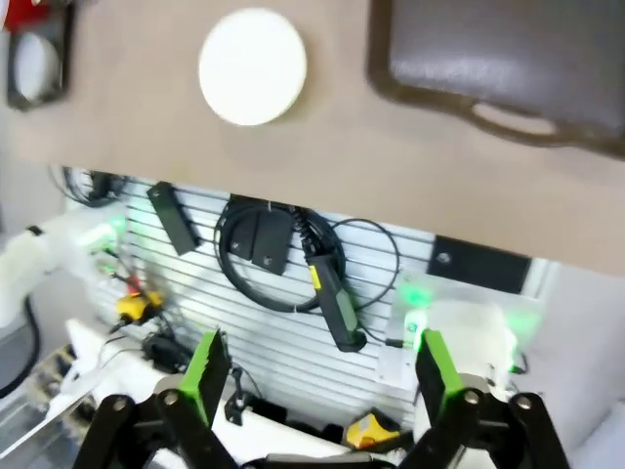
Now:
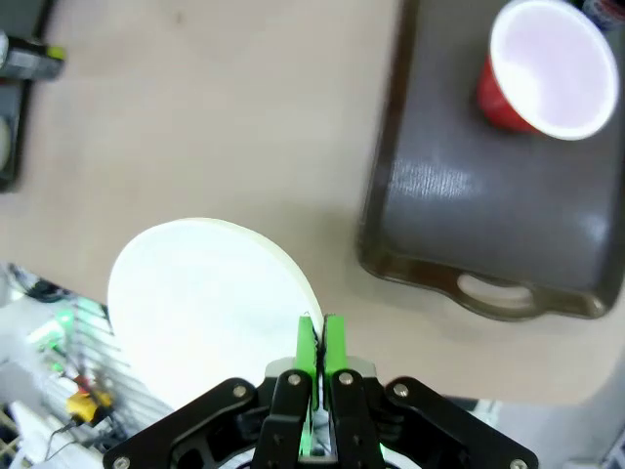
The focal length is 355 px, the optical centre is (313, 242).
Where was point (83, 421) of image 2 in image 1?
[131, 320]
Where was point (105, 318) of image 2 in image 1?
[156, 214]
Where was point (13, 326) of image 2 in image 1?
[66, 232]
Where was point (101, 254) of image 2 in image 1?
[142, 130]
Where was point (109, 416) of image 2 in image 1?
[159, 316]
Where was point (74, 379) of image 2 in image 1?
[125, 279]
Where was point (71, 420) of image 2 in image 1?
[120, 320]
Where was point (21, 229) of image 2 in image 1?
[71, 130]
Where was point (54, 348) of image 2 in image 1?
[106, 250]
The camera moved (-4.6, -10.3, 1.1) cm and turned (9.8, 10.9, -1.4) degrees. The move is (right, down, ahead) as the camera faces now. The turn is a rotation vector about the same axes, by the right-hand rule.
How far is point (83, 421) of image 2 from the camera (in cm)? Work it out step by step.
Same point in image 1: (131, 320)
Lens distortion: too large to triangulate
Depth by eye ~ 55.8 cm
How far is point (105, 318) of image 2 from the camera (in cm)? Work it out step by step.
Same point in image 1: (156, 214)
Lens distortion: too large to triangulate
Depth by eye ~ 58.6 cm
